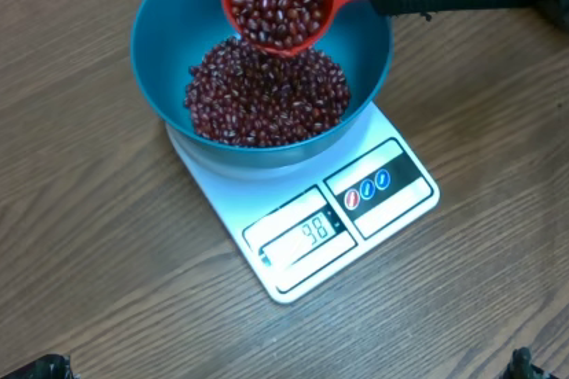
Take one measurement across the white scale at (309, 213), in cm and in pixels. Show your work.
True span: about 15.0 cm
Opposite edges: (223, 219), (382, 114)
Span in the image = sqrt((382 - 223)^2 + (219 - 114)^2) = 191 px
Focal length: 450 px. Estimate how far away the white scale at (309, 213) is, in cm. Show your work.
Distance = focal length * true span / span in the image = 450 * 15.0 / 191 = 35.3 cm
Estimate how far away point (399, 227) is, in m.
0.335
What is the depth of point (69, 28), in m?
0.416
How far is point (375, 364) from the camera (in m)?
0.318
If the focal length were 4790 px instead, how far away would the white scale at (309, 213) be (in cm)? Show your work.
Distance = focal length * true span / span in the image = 4790 * 15.0 / 191 = 376.2 cm
